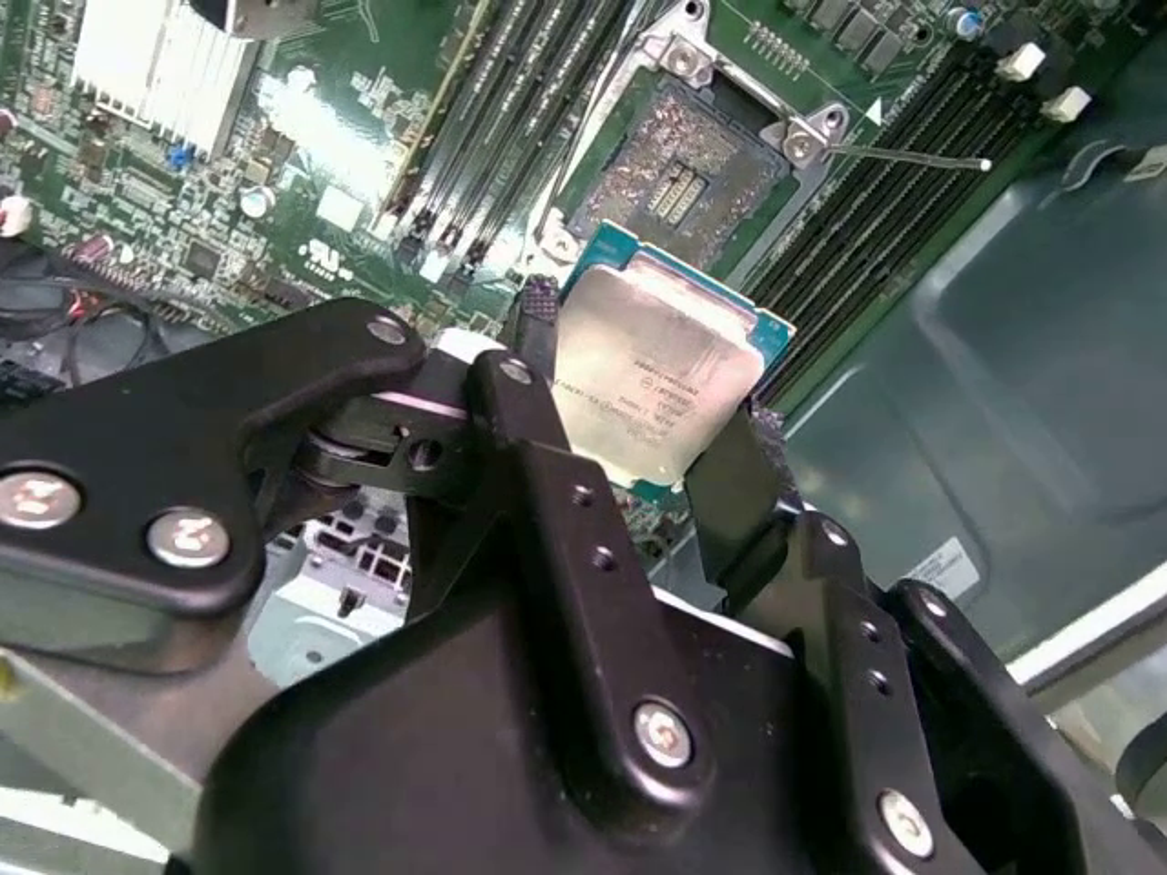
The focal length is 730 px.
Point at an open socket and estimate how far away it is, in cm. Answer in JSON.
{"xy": [691, 163], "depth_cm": 23.4}
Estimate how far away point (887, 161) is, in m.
0.234
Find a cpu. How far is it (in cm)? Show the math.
Position in the image: (660, 365)
Edges: (558, 318), (728, 417)
Span in pixels = √((728 − 558)² + (417 − 318)²) = 197 px
Actual span ≈ 4.1 cm
Distance from the camera = focal length × actual span / span in pixels = 730 × 4.1 / 197 = 15.2 cm
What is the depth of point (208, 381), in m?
0.079
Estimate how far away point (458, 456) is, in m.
0.107
